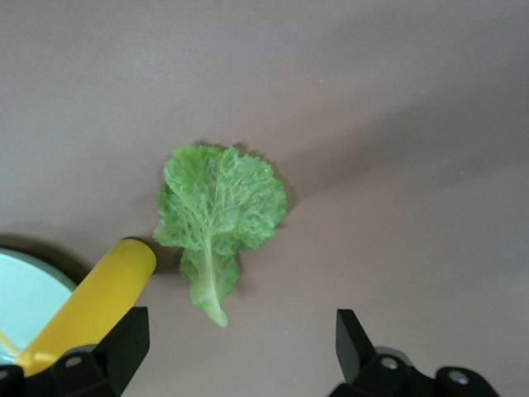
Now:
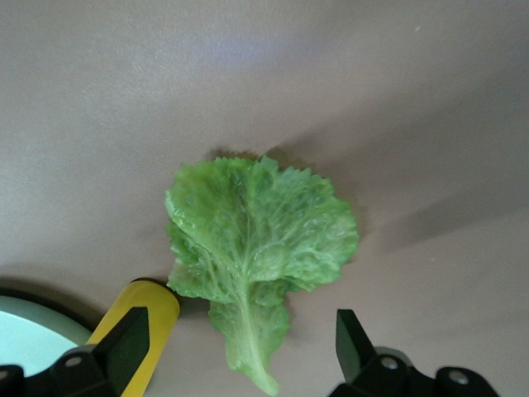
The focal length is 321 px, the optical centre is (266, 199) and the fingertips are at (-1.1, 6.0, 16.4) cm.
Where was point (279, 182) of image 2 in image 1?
[239, 163]
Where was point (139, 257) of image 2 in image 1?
[129, 220]
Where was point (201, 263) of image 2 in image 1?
[178, 223]
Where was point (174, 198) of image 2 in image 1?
[170, 168]
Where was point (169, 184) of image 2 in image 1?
[165, 160]
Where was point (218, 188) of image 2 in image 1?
[198, 166]
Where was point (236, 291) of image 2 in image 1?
[204, 241]
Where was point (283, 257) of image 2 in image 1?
[237, 215]
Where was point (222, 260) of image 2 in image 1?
[196, 218]
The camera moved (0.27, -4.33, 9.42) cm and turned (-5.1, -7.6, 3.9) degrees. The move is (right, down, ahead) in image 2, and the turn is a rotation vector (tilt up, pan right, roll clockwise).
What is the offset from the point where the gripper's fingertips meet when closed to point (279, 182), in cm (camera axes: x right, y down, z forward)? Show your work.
Same point in image 1: (239, 163)
Lens distortion: small
Corrected for the turn = (239, 163) rotated by (5.1, 7.6, -3.9) degrees = (278, 134)
Disparity in y = 134 − 182 = -48 px
Pixels from centre = 134 − 199 = -65 px
Depth = (focal length × move down − pixels from centre × move ahead) / disparity = (321 × (-4.33) − (-65) × 9.42) / (-48) = (-1389.93 − (-612.3)) / (-48) = -777.63 / (-48) = 16.2 cm
Right of the camera = (x − centre x) × depth / focal length = (279 − 266) × 16.2 / 321 = 0.7 cm
Down from the camera = (y − centre y) × depth / focal length = (182 − 199) × 16.2 / 321 = -0.9 cm
Offset = (right, down, depth) − fingertips = (0.7, -0.9, 16.2) − (-1.1, 6.0, 16.4) = (1.8, -6.9, -0.2) cm
Would closing now pinch that exact spot? no
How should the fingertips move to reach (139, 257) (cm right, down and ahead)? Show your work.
Same point in image 1: (129, 220)
Lens distortion: small
Corrected for the turn = (129, 220) rotated by (5.1, 7.6, -3.9) degrees = (178, 198)
Disparity in y = 198 − 257 = -59 px
Pixels from centre = 198 − 199 = -1 px
Depth = (focal length × move down − pixels from centre × move ahead) / disparity = (321 × (-4.33) − (-1) × 9.42) / (-59) = (-1389.93 − (-9.42)) / (-59) = -1380.51 / (-59) = 23.4 cm
Right of the camera = (x − centre x) × depth / focal length = (139 − 266) × 23.4 / 321 = -9.3 cm
Down from the camera = (y − centre y) × depth / focal length = (257 − 199) × 23.4 / 321 = 4.2 cm
Offset = (right, down, depth) − fingertips = (-9.3, 4.2, 23.4) − (-1.1, 6.0, 16.4) = (-8.2, -1.8, 7.0) cm
Would closing now pinch that exact spot? no
